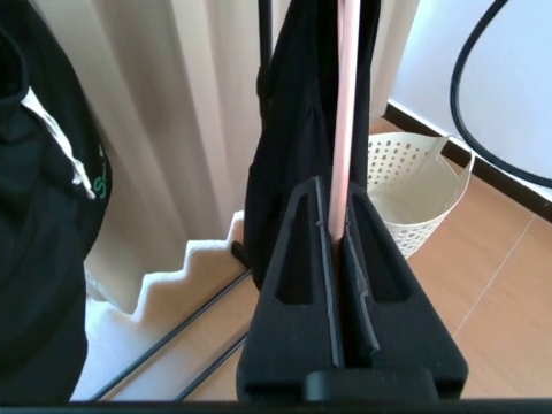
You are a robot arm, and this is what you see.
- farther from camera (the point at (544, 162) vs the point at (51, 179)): point at (544, 162)
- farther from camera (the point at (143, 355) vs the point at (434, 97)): point at (434, 97)
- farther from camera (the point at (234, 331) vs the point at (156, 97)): point at (234, 331)
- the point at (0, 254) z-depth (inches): 13.7
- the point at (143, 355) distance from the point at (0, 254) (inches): 35.3
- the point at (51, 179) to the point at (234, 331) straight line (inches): 34.1
